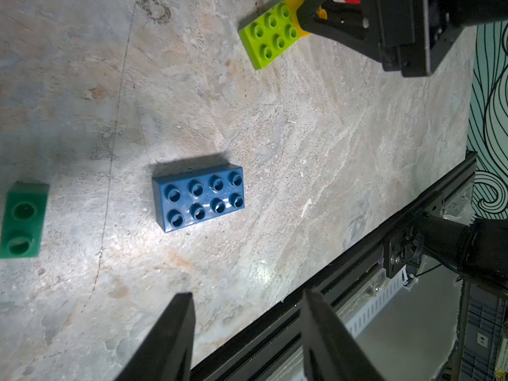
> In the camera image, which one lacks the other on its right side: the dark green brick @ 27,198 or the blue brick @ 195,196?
the blue brick
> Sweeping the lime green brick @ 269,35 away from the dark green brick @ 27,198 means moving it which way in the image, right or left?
right
